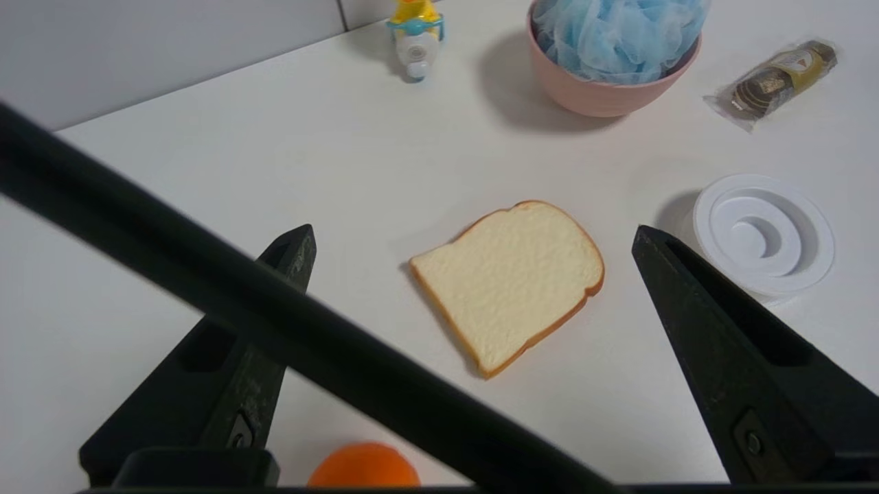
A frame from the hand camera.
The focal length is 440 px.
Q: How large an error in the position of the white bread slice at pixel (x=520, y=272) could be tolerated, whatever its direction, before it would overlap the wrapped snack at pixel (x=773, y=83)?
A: 209 millimeters.
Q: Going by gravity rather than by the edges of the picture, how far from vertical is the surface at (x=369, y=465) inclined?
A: 58 deg.
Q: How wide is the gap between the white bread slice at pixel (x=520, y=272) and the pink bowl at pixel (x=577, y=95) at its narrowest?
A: 92 millimeters.
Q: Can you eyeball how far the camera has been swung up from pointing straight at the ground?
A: 26 deg.
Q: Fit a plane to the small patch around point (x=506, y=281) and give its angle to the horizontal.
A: 0 deg.
